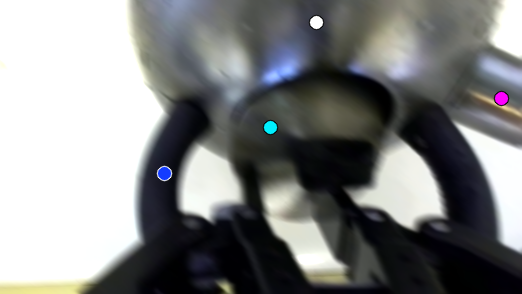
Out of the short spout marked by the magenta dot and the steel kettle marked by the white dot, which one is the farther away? short spout
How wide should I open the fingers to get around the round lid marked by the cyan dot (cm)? 5.6
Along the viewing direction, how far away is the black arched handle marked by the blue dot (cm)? 14.1
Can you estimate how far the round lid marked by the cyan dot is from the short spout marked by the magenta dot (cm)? 9.8
